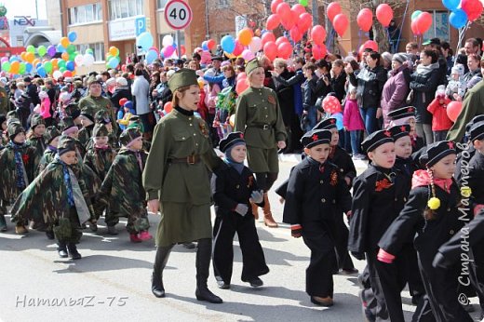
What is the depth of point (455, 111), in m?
11.07
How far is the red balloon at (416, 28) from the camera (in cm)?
1526.6
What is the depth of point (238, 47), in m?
18.27
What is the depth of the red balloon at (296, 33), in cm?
1701.6
